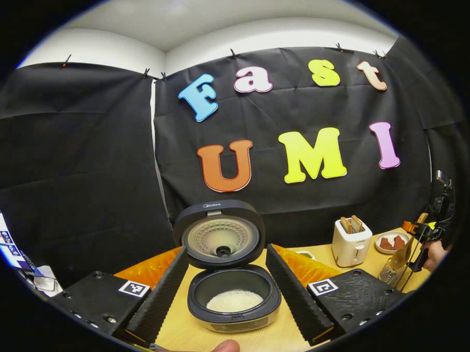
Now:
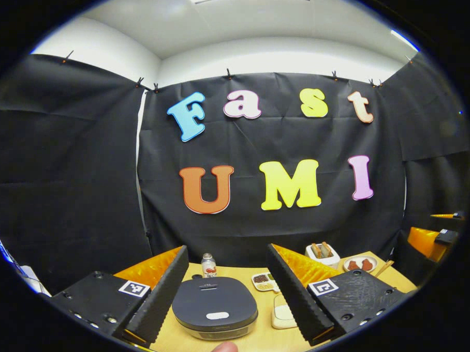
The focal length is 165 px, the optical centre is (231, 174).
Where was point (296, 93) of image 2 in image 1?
[304, 65]
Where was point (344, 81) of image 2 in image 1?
[350, 52]
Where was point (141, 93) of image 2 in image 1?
[150, 83]
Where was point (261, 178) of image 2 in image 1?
[282, 149]
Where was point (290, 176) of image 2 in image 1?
[311, 145]
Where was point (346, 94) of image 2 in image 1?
[354, 63]
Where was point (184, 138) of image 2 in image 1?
[198, 119]
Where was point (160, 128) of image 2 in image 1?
[174, 113]
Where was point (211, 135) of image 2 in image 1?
[225, 112]
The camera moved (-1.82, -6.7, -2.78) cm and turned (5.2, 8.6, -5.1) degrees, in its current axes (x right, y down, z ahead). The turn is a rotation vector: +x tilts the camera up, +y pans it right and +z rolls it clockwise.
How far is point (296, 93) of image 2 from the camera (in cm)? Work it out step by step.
Match in image 1: (304, 65)
Lens distortion: too large to triangulate
Depth by eye: about 85.0 cm
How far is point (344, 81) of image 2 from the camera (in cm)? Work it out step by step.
Match in image 1: (350, 52)
Lens distortion: too large to triangulate
Depth by eye: about 75.5 cm
